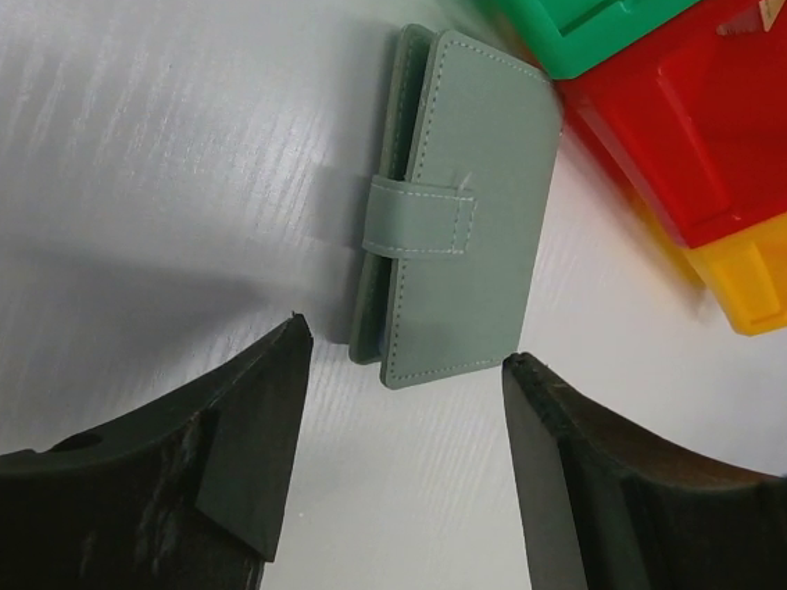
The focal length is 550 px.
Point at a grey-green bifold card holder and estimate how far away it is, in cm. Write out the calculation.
Location: (474, 120)
Endpoints: (422, 382), (487, 46)
Size in pixels = √((487 - 422)² + (382 - 46)²) = 342 px
Real size ≈ 10.4 cm
Distance = focal length · real size / size in pixels = 550 · 10.4 / 342 = 16.7 cm
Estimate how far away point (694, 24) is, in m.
0.16
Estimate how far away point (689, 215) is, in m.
0.24
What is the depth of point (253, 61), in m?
0.14
